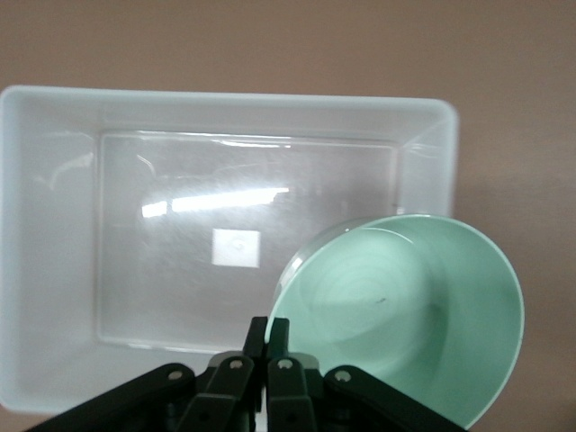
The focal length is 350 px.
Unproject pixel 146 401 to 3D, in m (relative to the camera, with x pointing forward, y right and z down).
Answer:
(0.098, -0.041, 0.051)

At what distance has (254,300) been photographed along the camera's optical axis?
0.347 meters

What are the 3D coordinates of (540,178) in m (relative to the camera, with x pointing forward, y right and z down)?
(0.325, 0.235, -0.039)

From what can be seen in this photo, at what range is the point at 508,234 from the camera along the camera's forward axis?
32.9 centimetres

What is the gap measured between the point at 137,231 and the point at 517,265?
0.373 metres

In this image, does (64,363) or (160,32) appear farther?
(160,32)

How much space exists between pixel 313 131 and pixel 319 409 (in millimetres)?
252

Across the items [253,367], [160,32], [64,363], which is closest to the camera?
[253,367]

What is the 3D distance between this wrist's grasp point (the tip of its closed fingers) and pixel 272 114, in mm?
181

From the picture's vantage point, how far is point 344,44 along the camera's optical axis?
0.329 metres

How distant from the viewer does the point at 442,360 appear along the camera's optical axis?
0.607 ft

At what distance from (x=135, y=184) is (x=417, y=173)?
0.267 metres

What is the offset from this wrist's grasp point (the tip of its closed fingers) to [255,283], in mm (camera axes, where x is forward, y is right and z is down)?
(182, -25, 0)

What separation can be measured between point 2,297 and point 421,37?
41.4 centimetres

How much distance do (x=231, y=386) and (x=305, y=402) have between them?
0.025 metres

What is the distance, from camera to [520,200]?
327mm

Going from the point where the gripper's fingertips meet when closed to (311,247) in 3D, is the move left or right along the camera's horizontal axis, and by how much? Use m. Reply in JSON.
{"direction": "right", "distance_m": 0.020}

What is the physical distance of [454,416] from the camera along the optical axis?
6.58 inches

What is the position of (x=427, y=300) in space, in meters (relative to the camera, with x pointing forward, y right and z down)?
(0.194, 0.077, 0.045)

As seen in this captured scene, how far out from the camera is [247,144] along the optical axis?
13.34 inches

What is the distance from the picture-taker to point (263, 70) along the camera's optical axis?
33.5cm

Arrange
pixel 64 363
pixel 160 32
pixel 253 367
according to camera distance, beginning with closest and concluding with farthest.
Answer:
pixel 253 367 → pixel 64 363 → pixel 160 32

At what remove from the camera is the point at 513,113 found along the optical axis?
12.73 inches

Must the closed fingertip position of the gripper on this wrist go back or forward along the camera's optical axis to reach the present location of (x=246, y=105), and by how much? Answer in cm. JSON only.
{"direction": "forward", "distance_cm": 8.9}

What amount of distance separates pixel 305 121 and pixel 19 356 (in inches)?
11.64

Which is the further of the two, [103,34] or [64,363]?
[103,34]
